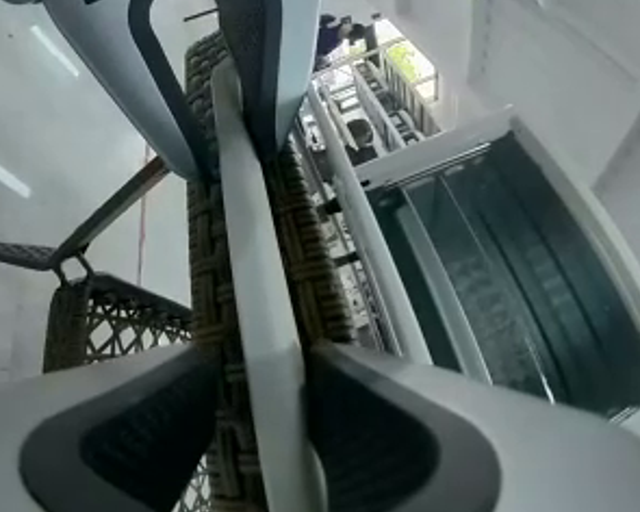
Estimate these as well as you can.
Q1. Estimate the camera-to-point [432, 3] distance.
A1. 353.6 cm

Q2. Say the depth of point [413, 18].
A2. 426.8 cm

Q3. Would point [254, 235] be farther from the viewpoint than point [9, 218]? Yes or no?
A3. No

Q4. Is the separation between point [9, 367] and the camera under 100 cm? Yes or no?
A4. Yes

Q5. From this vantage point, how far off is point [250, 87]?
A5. 13.0 cm

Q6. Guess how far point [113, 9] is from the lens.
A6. 8.0 cm

